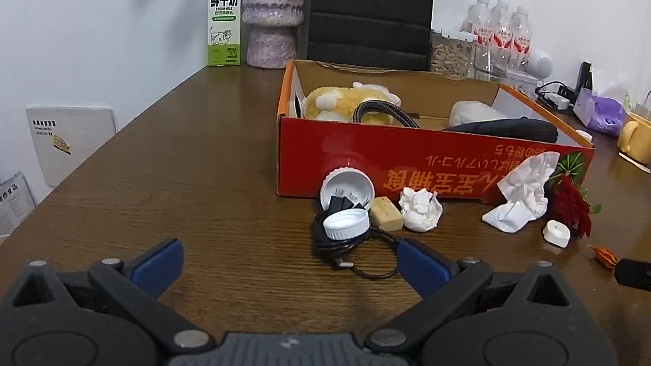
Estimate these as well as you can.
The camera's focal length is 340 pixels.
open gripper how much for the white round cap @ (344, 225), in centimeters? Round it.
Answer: 3 cm
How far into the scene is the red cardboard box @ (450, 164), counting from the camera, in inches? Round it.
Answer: 10 in
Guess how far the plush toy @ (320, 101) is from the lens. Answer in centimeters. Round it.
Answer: 37 cm
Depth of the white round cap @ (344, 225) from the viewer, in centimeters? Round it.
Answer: 21 cm
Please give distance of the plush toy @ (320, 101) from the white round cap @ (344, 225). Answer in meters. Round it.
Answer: 0.19 m
